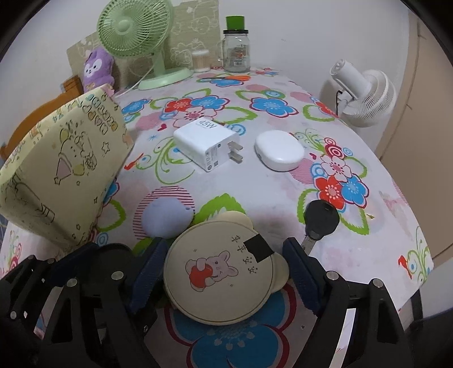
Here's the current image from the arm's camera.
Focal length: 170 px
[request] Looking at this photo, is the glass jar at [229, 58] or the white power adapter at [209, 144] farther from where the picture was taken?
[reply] Comparing the glass jar at [229, 58] with the white power adapter at [209, 144], the object at greater depth is the glass jar.
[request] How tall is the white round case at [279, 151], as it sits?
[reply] As it sits, the white round case at [279, 151] is 1.8 centimetres tall.
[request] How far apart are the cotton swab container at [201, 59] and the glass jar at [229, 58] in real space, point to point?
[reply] The cotton swab container at [201, 59] and the glass jar at [229, 58] are 9.8 centimetres apart.
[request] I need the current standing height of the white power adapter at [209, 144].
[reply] In this pose, the height of the white power adapter at [209, 144] is 2.6 centimetres.
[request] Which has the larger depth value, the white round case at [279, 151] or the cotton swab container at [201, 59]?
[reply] Out of the white round case at [279, 151] and the cotton swab container at [201, 59], the one further from the camera is the cotton swab container.
